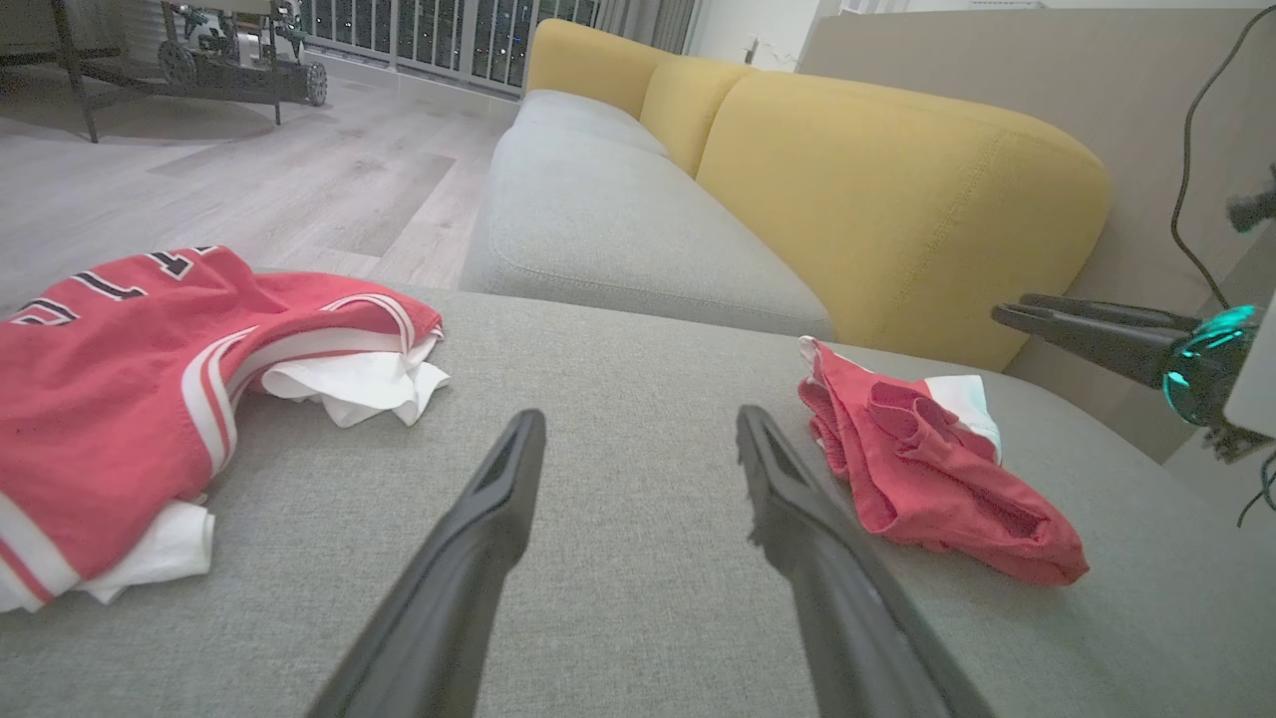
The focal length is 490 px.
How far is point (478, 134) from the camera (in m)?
2.890
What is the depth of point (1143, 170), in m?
0.686
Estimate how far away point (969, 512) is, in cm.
27.6
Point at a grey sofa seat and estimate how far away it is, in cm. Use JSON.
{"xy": [644, 629], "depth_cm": 21.8}
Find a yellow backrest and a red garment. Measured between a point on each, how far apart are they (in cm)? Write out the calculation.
Yellow backrest: pixel (923, 197), depth ≈ 69.9 cm
Red garment: pixel (941, 500), depth ≈ 27.4 cm
Difference across the image ≈ 41.2 cm
Depth difference = 69.9 − 27.4 = 42.5 cm
Straight-line distance = √(difference across the image² + depth difference²) = √(41.2² + 42.5²) = 59.2 cm
